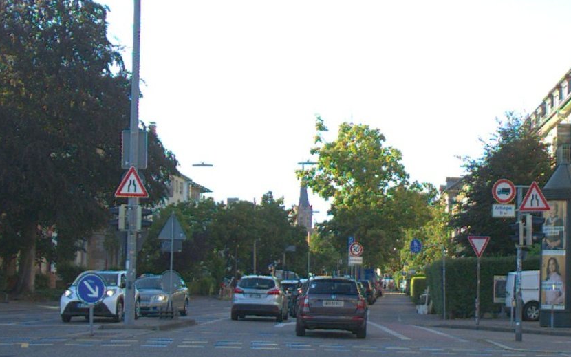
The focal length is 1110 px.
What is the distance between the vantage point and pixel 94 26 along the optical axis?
64211 millimetres

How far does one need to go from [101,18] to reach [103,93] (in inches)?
207

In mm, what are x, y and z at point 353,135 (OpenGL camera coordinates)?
(4114, 2496, -67666)

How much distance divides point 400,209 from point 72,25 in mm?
20682

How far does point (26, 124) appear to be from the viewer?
58569 millimetres

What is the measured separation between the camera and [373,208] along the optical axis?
62251 millimetres

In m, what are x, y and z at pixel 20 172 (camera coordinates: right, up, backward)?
(-13.35, 0.23, -57.55)

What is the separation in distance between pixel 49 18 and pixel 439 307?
2732 cm

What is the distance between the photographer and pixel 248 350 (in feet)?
66.4

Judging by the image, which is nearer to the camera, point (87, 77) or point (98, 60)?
point (87, 77)

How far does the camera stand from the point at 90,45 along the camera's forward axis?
201 ft

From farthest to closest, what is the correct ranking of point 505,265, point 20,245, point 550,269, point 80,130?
point 20,245 > point 80,130 > point 505,265 > point 550,269

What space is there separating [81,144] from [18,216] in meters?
4.96

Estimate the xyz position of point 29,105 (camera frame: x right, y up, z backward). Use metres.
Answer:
(-14.29, 3.83, -63.89)

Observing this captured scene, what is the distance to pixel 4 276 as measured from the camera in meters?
61.6

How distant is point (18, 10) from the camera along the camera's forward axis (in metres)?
62.4

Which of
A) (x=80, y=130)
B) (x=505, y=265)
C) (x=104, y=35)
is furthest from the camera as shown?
(x=104, y=35)

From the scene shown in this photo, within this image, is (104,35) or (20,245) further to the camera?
(104,35)

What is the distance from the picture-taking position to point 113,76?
207 ft

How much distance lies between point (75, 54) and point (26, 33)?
2748mm

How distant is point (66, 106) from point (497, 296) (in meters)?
28.2

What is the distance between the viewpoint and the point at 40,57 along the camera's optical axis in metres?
61.5

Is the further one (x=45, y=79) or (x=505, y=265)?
(x=45, y=79)
